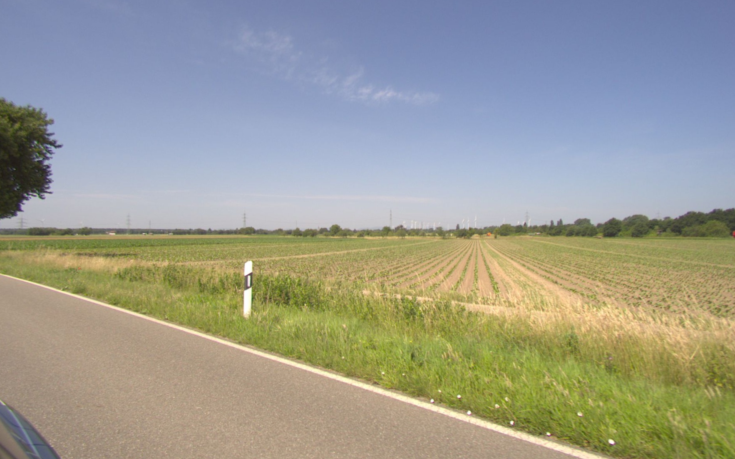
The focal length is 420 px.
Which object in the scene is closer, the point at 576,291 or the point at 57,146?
the point at 576,291

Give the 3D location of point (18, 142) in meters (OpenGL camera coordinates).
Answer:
(-24.54, 5.95, -28.09)

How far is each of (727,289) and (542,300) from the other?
43.4 ft

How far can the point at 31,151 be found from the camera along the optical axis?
30361mm

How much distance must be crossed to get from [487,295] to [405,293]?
3461 millimetres

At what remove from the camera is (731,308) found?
13760mm

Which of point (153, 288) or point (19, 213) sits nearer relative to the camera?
point (153, 288)

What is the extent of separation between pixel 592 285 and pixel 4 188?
42.4 meters

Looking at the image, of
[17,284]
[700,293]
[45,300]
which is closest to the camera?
[45,300]

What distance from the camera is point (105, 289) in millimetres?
9740

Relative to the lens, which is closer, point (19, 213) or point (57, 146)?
point (19, 213)

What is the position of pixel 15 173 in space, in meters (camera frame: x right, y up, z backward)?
(-25.71, 3.98, -29.17)

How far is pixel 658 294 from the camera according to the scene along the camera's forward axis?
17281 millimetres

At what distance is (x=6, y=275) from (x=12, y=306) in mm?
8052

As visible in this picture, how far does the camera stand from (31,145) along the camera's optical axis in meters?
30.2

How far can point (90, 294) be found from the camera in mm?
9711

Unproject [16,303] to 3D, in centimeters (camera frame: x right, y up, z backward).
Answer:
(-746, -154, -855)

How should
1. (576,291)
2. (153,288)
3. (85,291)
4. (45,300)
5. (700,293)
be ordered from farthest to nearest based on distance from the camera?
(700,293)
(576,291)
(153,288)
(85,291)
(45,300)

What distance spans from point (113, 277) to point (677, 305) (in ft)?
60.2

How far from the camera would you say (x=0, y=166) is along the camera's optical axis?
28.4 m

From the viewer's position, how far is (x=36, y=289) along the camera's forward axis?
10676mm

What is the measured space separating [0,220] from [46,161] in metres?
5.63

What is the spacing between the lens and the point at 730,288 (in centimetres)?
2155
